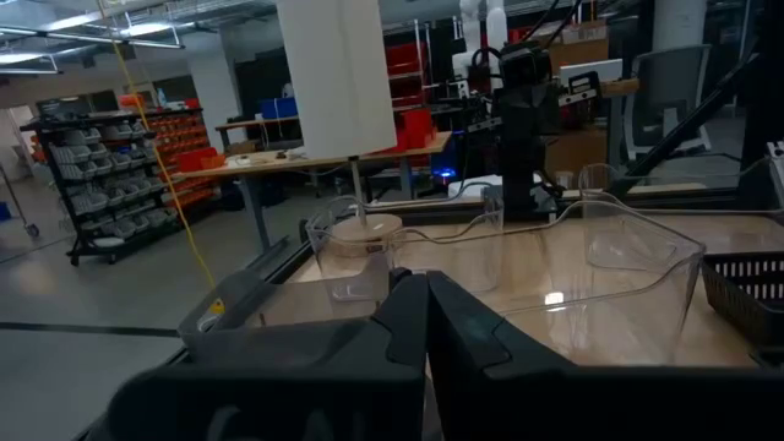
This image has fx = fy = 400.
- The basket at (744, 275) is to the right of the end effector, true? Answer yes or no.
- Yes.
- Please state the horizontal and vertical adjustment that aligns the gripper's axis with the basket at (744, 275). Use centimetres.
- Right by 33.8 cm; down by 12.7 cm.
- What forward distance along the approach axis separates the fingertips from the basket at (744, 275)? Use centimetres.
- 25.6 cm.
